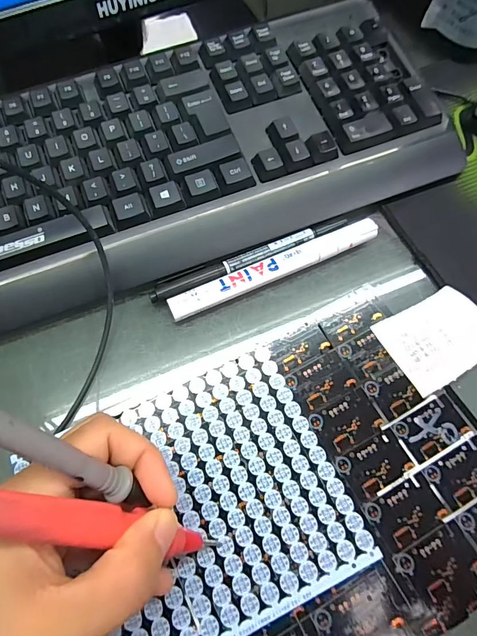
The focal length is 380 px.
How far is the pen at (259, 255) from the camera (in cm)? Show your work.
Edge pixels: (150, 300), (344, 219)
Physical size across the line of sight ≈ 13.9 cm
Size in pixels = sqrt((344 - 150)^2 + (300 - 219)^2) = 210 px
Depth = focal length * physical size / size in pixels = 380 * 13.9 / 210 = 25.2 cm
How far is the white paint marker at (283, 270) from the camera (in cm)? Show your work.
Edge pixels: (170, 311), (378, 225)
Physical size across the line of sight ≈ 14.4 cm
Size in pixels = sqrt((378 - 170)^2 + (311 - 225)^2) = 225 px
Depth = focal length * physical size / size in pixels = 380 * 14.4 / 225 = 24.3 cm
